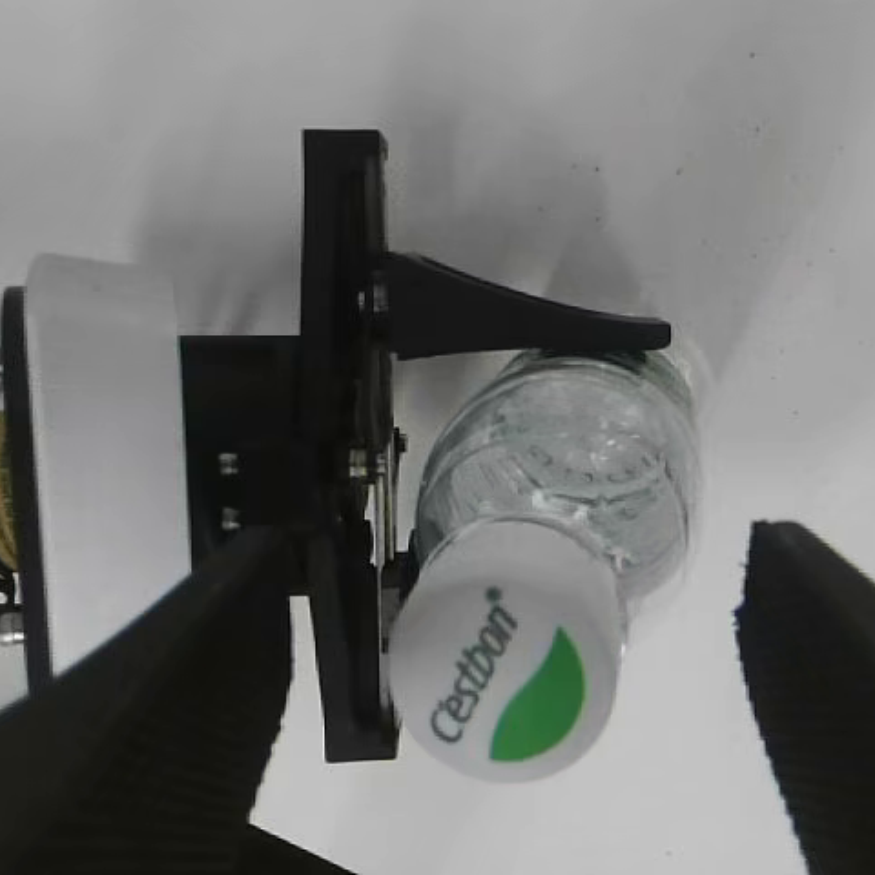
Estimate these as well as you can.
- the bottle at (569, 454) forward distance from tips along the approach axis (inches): 2.1
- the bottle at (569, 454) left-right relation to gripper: right
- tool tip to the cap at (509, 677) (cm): 1.1
